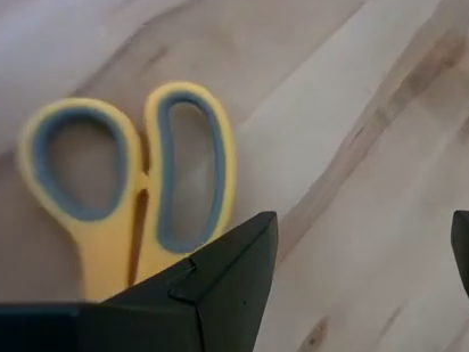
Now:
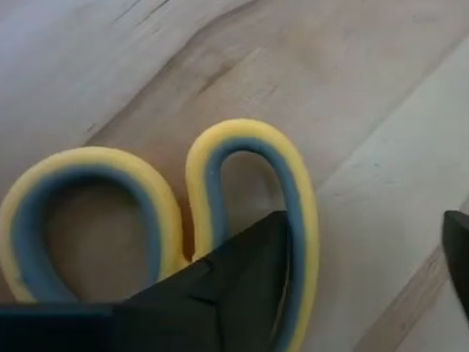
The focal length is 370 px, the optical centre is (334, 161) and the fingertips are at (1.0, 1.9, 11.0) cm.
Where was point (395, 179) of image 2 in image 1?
[291, 124]
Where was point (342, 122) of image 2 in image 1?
[249, 86]
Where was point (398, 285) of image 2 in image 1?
[300, 194]
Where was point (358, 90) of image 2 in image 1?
[259, 65]
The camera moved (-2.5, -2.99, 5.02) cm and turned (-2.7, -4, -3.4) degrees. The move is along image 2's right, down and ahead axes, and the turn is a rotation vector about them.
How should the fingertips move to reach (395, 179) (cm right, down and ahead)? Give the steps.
In image 1: (291, 124)
Lens distortion: small
With the camera's turn undone = (291, 124) rotated by (2.7, 4, 3.4) degrees = (320, 105)
Shift in x = 320 - 395 = -75 px
Pixels from centre = 320 - 334 = -14 px
Depth = (focal length * move right - pixels from centre * move ahead) / shift = (370 * (-2.5) - (-14) * 5.02) / (-75) = (-925 - (-70.28)) / (-75) = -854.72 / (-75) = 11.4 cm
Right of the camera = (x - centre x) * depth / focal length = (395 - 334) * 11.4 / 370 = 1.9 cm
Down from the camera = (y - centre y) * depth / focal length = (179 - 161) * 11.4 / 370 = 0.6 cm
From the fingertips = (right, down, depth) - fingertips = (1.9, 0.6, 11.4) - (1.0, 1.9, 11.0) = (0.9, -1.3, 0.4) cm
Between the fingers? maybe
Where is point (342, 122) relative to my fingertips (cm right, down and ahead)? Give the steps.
In image 1: (249, 86)
Lens distortion: small
With the camera's turn undone = (249, 86) rotated by (2.7, 4, 3.4) degrees = (280, 65)
Shift in x = 280 - 342 = -62 px
Pixels from centre = 280 - 334 = -54 px
Depth = (focal length * move right - pixels from centre * move ahead) / shift = (370 * (-2.5) - (-54) * 5.02) / (-62) = (-925 - (-271.08)) / (-62) = -653.92 / (-62) = 10.5 cm
Right of the camera = (x - centre x) * depth / focal length = (342 - 334) * 10.5 / 370 = 0.2 cm
Down from the camera = (y - centre y) * depth / focal length = (122 - 161) * 10.5 / 370 = -1.1 cm
From the fingertips = (right, down, depth) - fingertips = (0.2, -1.1, 10.5) - (1.0, 1.9, 11.0) = (-0.8, -3.0, -0.5) cm
Between the fingers? no
